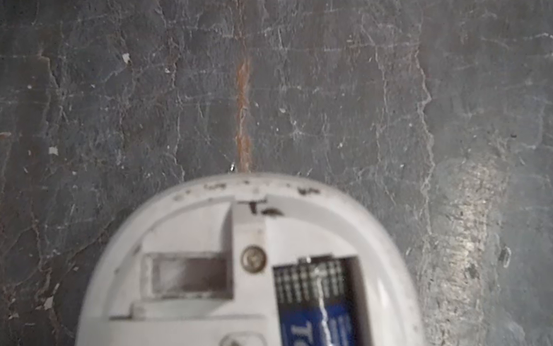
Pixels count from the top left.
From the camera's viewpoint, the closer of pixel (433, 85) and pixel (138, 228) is pixel (138, 228).
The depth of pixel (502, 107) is 0.226 m.
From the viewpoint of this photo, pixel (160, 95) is 0.220 m away.
